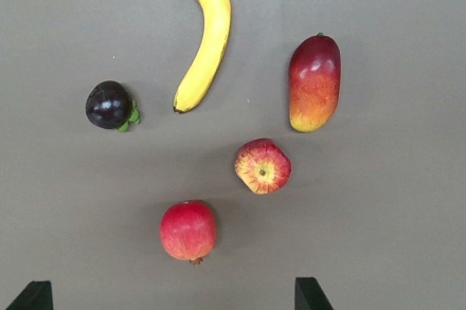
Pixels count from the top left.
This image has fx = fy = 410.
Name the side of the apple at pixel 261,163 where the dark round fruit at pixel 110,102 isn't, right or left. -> right
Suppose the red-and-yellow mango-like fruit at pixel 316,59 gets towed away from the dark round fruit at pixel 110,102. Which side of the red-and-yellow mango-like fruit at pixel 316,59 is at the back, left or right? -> left
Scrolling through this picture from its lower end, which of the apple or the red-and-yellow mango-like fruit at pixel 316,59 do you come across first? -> the apple
